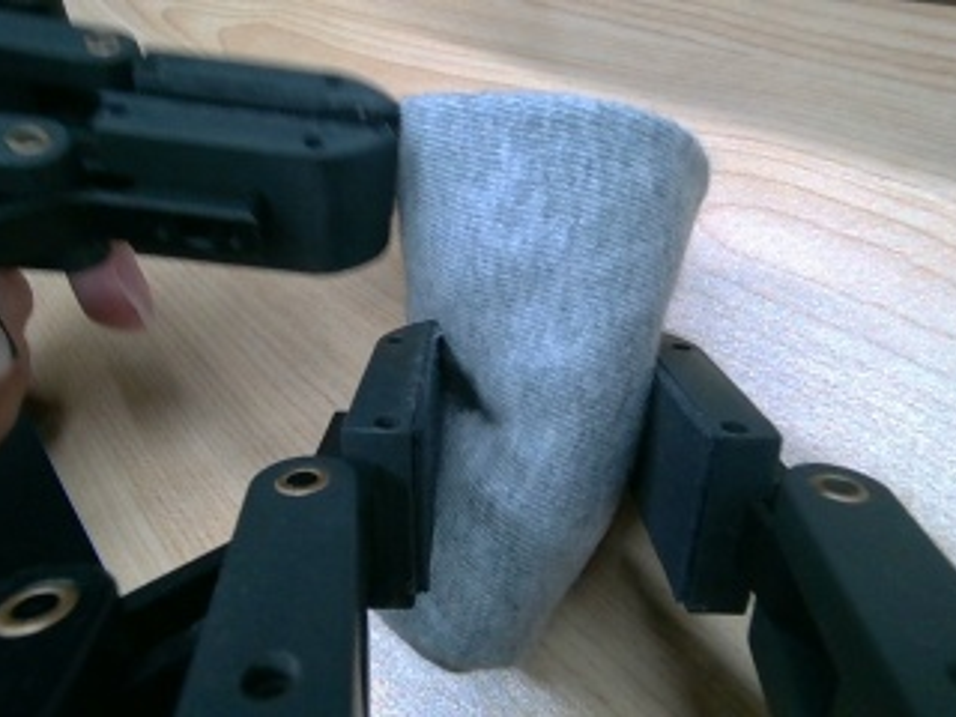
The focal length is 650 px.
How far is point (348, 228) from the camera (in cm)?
9.9
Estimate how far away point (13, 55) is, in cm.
10.5
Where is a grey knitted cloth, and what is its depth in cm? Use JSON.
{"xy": [554, 180], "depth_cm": 7.7}
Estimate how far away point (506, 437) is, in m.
0.083
